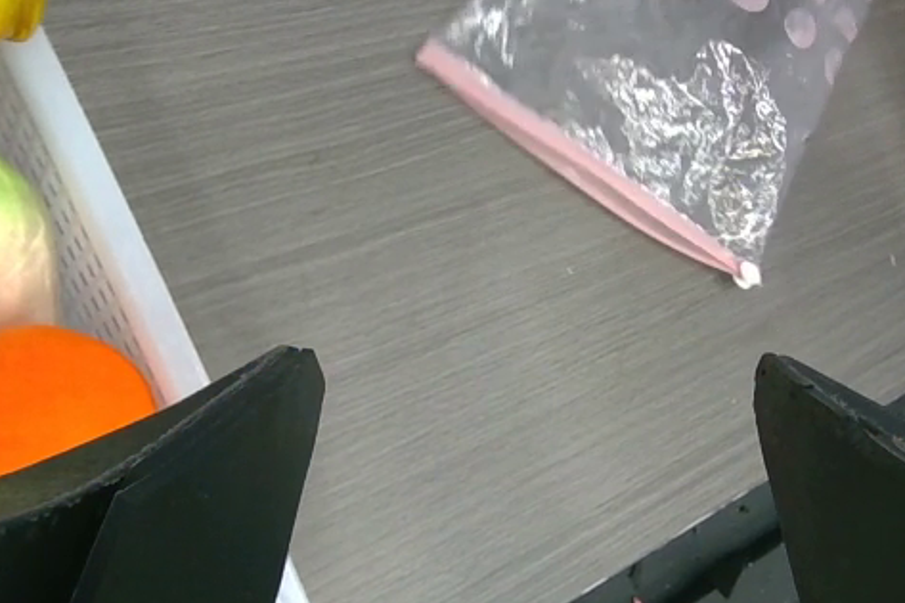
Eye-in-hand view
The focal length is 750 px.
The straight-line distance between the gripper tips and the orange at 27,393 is 0.169 metres.
